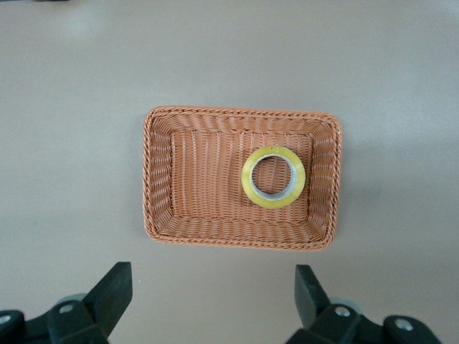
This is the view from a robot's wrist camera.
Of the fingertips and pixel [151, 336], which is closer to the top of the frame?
The fingertips.
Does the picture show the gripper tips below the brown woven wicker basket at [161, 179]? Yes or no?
Yes.
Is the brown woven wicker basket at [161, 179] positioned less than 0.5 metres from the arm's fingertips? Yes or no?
Yes.
